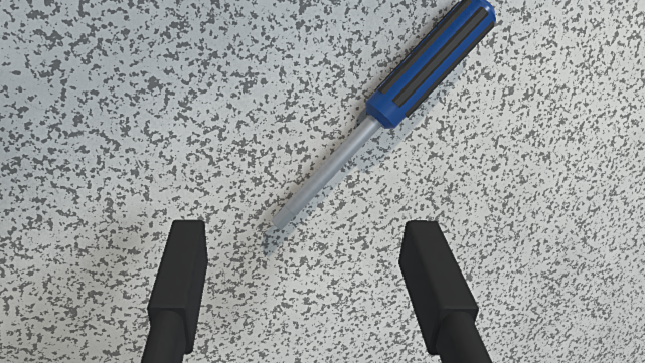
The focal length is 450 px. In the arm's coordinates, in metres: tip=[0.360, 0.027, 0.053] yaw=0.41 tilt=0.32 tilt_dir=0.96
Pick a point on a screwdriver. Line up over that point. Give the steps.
Screwdriver: at (404, 89)
Going straight down, the gripper lands at: (254, 161)
Gap right in the image ≈ 0.064 m
Gap up in the image ≈ 0.033 m
Image right, in the arm's axes = (cos(yaw), sin(yaw)) = (cos(0.41), sin(0.41)) = (0.917, 0.399)
Image up, in the arm's axes = (-sin(yaw), cos(yaw)) = (-0.399, 0.917)
Move = gap right × image right + gap up × image up = 0.064 × (0.917, 0.399) + 0.033 × (-0.399, 0.917) = (0.046, 0.056) m
Target = tip + move = (0.360, 0.027) + (0.046, 0.056) = (0.406, 0.083) m
Distance to move = √(0.046² + 0.056²) = 0.072 m
Lined up before moving (within 0.02 m)? 0.072 ≥ 0.02, so no
